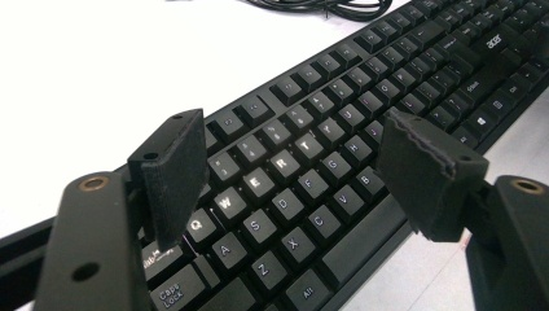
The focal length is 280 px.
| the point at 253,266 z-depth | 13.4 cm. |
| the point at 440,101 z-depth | 20.1 cm. |
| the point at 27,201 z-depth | 15.6 cm. |
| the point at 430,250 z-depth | 16.5 cm. |
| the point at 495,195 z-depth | 6.8 cm. |
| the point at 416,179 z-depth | 8.8 cm. |
